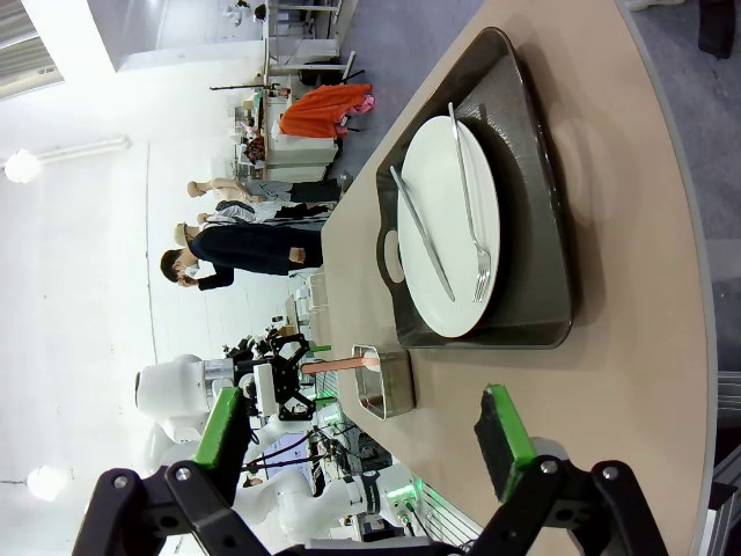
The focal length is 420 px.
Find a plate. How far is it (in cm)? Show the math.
Location: (446, 221)
Edges: (448, 117), (448, 336)
Span in pixels = 336 − 117 = 219 px
Actual span ≈ 25.5 cm
Depth = focal length × actual span / span in pixels = 420 × 25.5 / 219 = 48.9 cm
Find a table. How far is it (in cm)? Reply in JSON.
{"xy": [648, 291], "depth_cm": 24.3}
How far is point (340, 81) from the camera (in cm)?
377.6
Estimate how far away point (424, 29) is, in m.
2.18
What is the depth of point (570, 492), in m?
0.08
